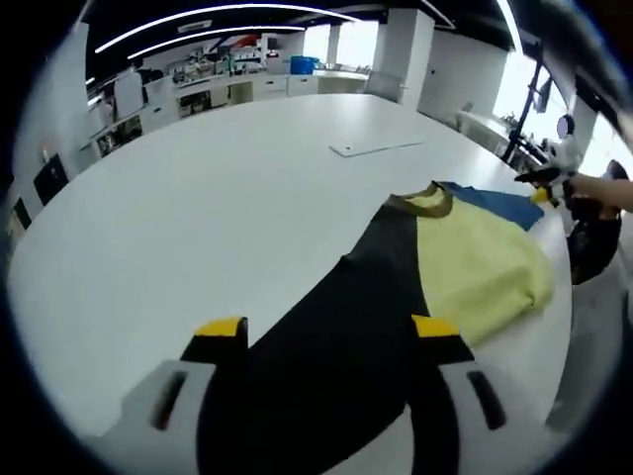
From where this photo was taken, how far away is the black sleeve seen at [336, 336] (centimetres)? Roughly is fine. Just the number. 16
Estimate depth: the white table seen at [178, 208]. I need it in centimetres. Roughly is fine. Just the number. 25
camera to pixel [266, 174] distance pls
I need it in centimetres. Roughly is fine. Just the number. 32
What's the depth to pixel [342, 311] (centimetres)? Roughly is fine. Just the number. 18
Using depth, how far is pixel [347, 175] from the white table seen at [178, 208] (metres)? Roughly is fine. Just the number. 0.27
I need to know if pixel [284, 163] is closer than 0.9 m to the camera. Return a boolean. true
